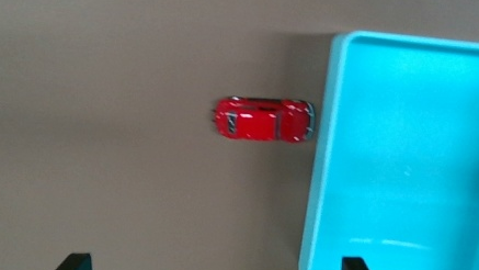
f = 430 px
the blue box depth: 47.5 cm
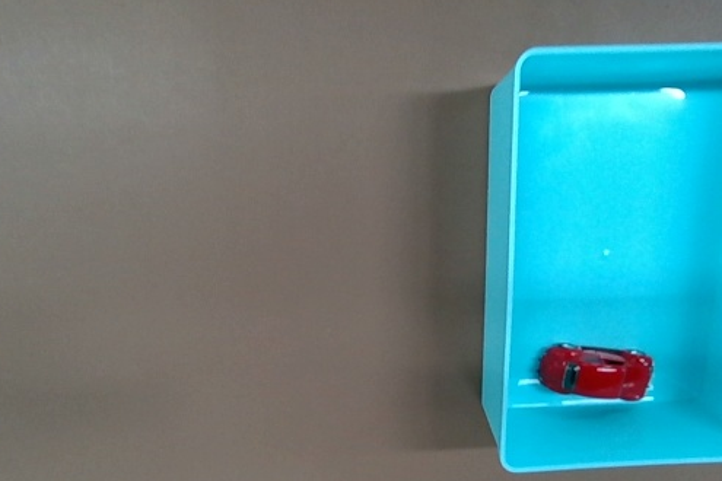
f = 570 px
the red beetle toy depth: 48.8 cm
